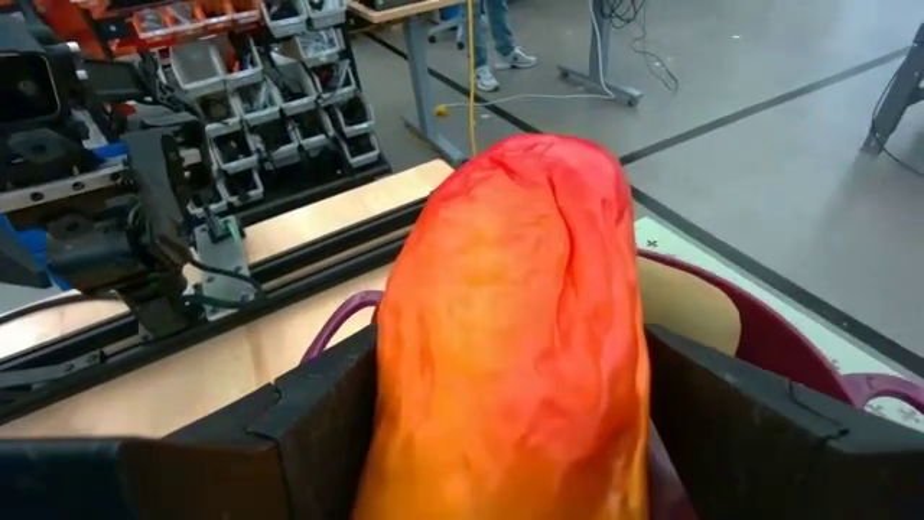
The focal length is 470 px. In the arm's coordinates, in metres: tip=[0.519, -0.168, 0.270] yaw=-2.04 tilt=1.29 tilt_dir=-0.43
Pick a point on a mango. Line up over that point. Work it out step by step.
Mango: pixel (514, 347)
Going straight down, the gripper lands at: (510, 340)
Offset right in the picture ~ 0.001 m
Offset up in the picture ~ -0.020 m
Picture right, in the arm's axes = (cos(yaw), sin(yaw)) = (cos(-2.04), sin(-2.04)) = (-0.452, -0.892)
Picture up, in the arm's axes = (-sin(yaw), cos(yaw)) = (0.892, -0.452)
Move = offset right * picture right + offset up * picture up = 0.001 * (-0.452, -0.892) + (-0.020) * (0.892, -0.452) = (-0.018, 0.008) m
Goal = tip + move = (0.519, -0.168) + (-0.018, 0.008) = (0.501, -0.160) m
Distance to move = sqrt((-0.018)**2 + 0.008**2) = 0.01970 m
Lined up to begin with (within 0.02 m)? 0.01970 < 0.02, so yes
